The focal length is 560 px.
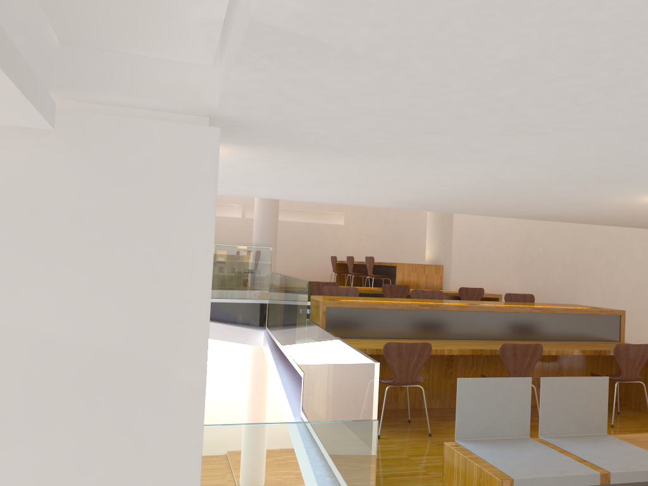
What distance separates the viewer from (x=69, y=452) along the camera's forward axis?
1089mm

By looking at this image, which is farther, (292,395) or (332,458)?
(292,395)

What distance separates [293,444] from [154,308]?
1706mm

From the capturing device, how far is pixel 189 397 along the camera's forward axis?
115 centimetres

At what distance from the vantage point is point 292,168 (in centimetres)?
182

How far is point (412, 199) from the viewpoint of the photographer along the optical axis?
252 cm

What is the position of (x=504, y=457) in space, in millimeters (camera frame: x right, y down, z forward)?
(884, 1048, 2745)

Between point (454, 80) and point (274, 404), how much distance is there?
11279mm

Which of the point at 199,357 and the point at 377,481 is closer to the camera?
the point at 199,357

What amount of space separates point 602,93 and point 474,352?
390 centimetres

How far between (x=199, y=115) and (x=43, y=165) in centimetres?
32

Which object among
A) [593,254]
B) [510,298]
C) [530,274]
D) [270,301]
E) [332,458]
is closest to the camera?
[332,458]

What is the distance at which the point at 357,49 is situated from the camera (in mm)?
787

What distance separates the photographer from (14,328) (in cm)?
107

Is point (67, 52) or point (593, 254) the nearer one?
point (67, 52)

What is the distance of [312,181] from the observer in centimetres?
212

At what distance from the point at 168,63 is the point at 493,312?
15.2ft

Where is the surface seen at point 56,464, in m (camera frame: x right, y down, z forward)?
(-0.52, 0.43, 1.08)

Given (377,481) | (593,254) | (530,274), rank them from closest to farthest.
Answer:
1. (377,481)
2. (593,254)
3. (530,274)

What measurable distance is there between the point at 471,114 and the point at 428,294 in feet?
16.7

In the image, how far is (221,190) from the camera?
252cm

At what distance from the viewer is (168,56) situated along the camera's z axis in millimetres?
1093

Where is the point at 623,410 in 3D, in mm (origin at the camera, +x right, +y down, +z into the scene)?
(2808, 1572, 5271)
